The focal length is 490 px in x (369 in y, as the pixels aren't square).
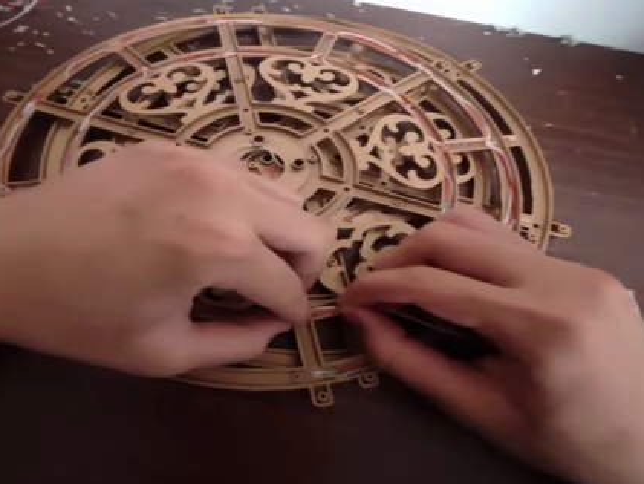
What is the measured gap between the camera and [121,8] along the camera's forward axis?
0.27 meters

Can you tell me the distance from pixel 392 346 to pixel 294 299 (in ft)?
0.16

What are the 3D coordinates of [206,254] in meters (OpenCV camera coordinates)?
(-0.032, 0.004, 0.130)

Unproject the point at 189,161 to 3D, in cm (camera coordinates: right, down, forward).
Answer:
(-4.1, -3.2, 14.3)

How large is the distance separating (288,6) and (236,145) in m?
0.15

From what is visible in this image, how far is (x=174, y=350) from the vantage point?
0.16 m

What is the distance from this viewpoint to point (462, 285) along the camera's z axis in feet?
0.58

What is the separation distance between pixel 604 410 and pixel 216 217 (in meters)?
0.13

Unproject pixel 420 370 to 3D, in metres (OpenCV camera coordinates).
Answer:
(0.033, 0.059, 0.194)

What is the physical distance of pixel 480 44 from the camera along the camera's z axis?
1.027 feet

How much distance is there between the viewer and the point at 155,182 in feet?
0.45

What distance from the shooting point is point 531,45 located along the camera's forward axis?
319 millimetres

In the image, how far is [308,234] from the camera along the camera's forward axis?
0.18 meters

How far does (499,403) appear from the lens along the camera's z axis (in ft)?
0.61

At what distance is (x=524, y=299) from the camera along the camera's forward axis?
168mm
